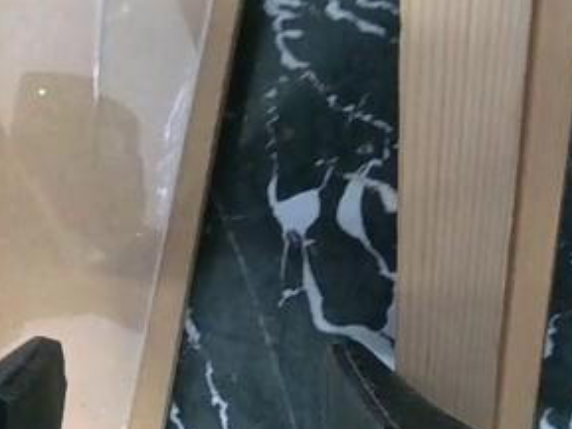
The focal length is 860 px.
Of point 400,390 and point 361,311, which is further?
point 361,311

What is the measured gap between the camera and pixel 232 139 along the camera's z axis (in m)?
0.147

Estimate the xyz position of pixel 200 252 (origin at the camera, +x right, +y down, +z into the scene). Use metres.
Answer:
(-0.016, 0.007, 0.161)

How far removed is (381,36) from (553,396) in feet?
0.223

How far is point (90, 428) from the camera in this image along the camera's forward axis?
7.55 inches

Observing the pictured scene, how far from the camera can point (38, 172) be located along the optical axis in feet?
0.522

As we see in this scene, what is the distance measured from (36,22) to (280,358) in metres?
0.076

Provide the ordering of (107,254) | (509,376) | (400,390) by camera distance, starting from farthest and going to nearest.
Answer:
(107,254) → (509,376) → (400,390)

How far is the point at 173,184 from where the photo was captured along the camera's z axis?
14.9cm

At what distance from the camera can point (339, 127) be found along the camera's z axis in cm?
13.8

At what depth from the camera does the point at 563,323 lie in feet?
0.459

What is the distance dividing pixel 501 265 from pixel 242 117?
48 millimetres

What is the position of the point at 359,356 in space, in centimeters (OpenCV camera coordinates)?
(1.1, 2.2, 13.1)

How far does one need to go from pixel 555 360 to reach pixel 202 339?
0.221 feet

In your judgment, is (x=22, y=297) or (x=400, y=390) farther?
(x=22, y=297)

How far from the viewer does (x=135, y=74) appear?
14.1 cm

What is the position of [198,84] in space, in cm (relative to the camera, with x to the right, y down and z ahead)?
(-1.4, -2.1, 13.8)

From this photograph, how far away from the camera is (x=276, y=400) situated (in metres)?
0.172

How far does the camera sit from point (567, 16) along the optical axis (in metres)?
0.116

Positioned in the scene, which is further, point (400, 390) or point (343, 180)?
point (343, 180)

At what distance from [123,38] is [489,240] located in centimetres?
6.6

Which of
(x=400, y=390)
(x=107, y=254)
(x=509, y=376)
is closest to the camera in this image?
(x=400, y=390)

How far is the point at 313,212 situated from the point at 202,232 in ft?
0.075
